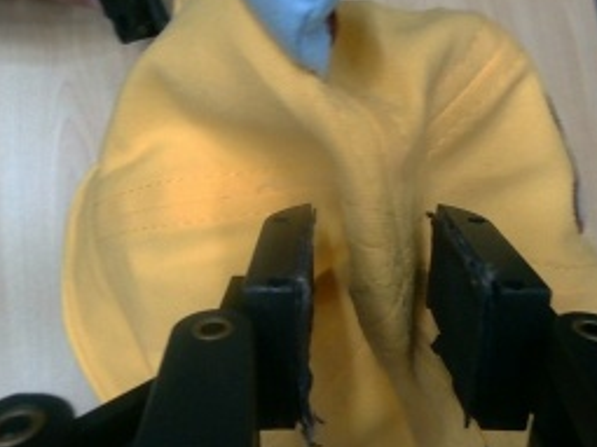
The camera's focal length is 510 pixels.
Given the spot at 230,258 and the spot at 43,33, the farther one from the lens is the spot at 43,33.
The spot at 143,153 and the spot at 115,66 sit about 11 inches from each other.
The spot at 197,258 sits 5 inches from the camera.
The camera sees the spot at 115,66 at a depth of 15 inches.
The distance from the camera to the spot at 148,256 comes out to 5 inches.
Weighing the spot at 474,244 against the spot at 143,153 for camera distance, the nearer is the spot at 474,244.
